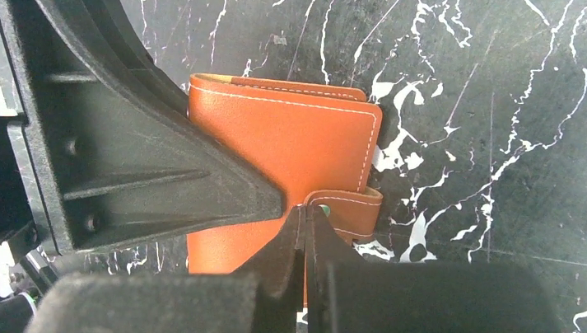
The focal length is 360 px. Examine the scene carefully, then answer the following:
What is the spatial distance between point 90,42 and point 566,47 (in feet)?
0.504

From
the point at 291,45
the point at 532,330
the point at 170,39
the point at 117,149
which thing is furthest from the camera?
the point at 170,39

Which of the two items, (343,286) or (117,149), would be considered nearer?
(343,286)

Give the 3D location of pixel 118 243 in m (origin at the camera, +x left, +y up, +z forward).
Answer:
(0.064, -0.028, 0.135)

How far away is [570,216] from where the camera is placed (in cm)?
11.9

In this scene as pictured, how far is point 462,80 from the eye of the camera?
13.3 cm

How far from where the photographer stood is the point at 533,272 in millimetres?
129

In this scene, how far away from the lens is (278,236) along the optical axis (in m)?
0.105

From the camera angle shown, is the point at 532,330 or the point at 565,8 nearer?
the point at 532,330

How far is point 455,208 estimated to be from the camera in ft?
0.468

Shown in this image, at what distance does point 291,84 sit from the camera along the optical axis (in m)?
0.146

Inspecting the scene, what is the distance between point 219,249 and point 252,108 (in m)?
0.066

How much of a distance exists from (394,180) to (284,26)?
93 millimetres

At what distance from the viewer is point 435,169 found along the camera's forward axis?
14.5 centimetres

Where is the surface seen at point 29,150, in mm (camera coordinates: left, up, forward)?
(82, 5, 114)

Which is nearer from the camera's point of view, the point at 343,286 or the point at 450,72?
the point at 343,286

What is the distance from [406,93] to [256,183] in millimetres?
72

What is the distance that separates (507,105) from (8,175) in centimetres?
17.1

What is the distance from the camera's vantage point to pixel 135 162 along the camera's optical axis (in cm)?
13.4

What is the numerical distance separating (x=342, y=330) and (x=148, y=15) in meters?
0.259

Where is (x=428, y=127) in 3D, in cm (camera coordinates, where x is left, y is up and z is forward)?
(-5.6, 1.6, 14.4)

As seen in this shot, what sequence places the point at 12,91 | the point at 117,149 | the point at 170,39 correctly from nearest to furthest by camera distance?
the point at 12,91
the point at 117,149
the point at 170,39

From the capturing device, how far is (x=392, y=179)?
157 mm
